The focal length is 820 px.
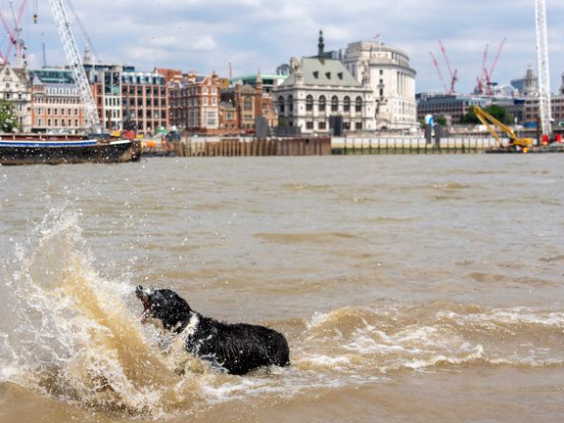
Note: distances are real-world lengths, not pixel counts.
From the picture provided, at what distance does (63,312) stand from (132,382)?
1485 mm

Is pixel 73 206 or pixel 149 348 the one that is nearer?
pixel 149 348

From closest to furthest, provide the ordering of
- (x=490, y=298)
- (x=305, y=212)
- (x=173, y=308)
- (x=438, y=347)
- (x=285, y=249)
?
(x=173, y=308)
(x=438, y=347)
(x=490, y=298)
(x=285, y=249)
(x=305, y=212)

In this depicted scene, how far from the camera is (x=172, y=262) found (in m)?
12.1

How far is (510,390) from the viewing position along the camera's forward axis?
6.03 meters

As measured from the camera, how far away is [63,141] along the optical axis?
65.4m

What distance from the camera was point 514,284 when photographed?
10.5 meters

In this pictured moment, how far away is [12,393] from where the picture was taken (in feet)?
19.6

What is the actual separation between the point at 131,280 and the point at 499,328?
190 inches

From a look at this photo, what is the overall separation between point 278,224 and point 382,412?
39.1ft

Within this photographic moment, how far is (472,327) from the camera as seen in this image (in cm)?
810

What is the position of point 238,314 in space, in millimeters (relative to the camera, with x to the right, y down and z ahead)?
(-466, 1105, 8798)

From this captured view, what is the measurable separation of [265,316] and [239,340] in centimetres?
226

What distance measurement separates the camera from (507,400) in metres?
5.77

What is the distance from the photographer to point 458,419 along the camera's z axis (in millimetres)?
5415

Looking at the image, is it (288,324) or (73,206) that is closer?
(288,324)

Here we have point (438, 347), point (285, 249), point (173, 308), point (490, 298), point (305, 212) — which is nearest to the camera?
point (173, 308)

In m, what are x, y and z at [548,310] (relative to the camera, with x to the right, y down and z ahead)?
(2.87, 1.07, 8.84)

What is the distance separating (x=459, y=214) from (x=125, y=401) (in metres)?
15.0

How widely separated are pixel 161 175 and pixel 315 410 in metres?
39.7

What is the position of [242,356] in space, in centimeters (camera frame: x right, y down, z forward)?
(-31, 113, 638)

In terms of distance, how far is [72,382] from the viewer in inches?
242

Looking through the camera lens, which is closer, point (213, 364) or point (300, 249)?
point (213, 364)
